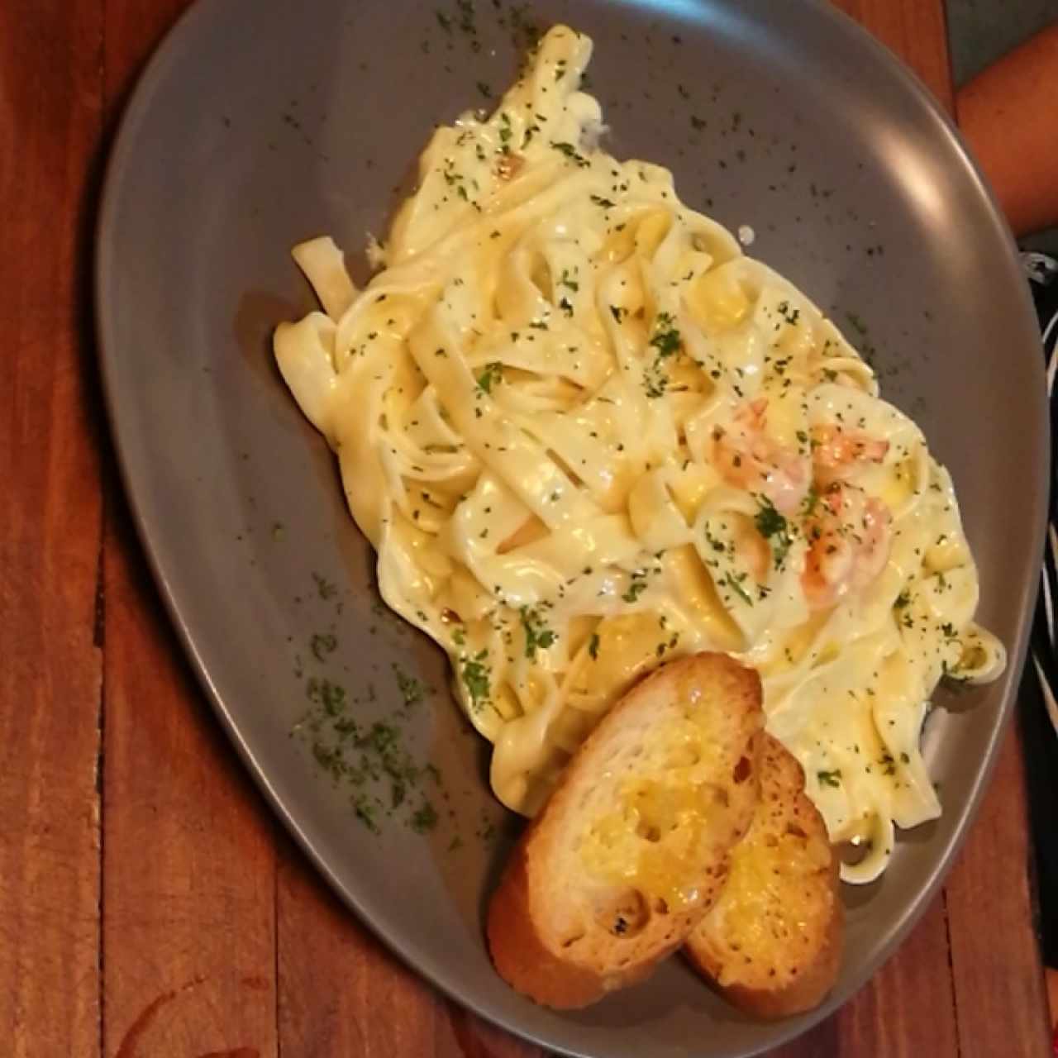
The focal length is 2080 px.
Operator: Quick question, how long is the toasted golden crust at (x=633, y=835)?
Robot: 8 centimeters
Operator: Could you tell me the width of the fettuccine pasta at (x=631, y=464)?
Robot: 12 centimeters
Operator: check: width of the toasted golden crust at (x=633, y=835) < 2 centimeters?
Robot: no
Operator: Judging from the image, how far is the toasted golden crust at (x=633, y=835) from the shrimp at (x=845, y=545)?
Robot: 10 centimeters
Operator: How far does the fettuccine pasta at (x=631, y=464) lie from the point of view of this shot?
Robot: 48 centimeters
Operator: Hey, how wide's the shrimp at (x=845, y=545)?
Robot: 2 centimeters
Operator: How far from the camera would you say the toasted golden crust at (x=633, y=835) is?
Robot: 45 centimeters
